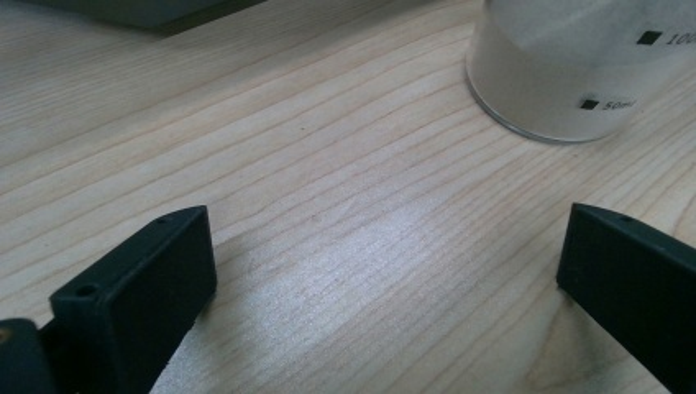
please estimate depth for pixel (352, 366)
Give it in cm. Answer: 11.2 centimetres
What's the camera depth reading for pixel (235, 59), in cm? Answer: 18.0 centimetres
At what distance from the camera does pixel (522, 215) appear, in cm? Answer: 13.7 centimetres
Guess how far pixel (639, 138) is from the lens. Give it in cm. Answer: 15.8 centimetres
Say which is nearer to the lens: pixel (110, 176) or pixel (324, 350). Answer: pixel (324, 350)
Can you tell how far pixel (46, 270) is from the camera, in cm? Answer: 12.7 centimetres
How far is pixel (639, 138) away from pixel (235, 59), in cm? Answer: 19.4 centimetres
